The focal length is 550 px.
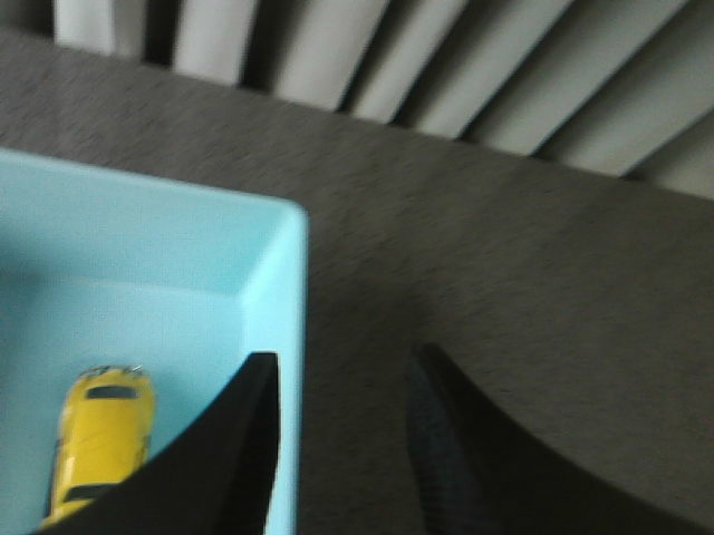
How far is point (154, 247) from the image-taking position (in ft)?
1.145

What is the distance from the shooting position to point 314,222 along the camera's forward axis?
18.75 inches

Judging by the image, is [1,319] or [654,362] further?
[654,362]

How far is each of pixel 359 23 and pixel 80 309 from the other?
31.0cm

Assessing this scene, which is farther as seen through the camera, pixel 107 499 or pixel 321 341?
pixel 321 341

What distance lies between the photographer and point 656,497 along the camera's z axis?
1.467ft

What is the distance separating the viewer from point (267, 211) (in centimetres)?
32.0

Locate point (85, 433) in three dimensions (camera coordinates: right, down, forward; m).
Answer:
(-0.147, 0.103, 0.298)

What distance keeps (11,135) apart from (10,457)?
9.00 inches

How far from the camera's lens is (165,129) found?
46.4cm

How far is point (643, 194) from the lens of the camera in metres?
0.666

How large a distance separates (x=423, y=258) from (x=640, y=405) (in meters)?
0.234

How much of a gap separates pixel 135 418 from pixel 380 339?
191 mm

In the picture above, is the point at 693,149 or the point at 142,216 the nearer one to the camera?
the point at 142,216

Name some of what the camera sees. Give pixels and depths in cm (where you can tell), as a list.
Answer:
- blue box [279, 334]
- yellow beetle [98, 443]: 29.7 cm

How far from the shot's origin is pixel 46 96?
43.1 centimetres

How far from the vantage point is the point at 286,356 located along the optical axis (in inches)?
11.55

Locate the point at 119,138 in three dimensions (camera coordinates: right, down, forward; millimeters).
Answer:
(-190, -83, 440)
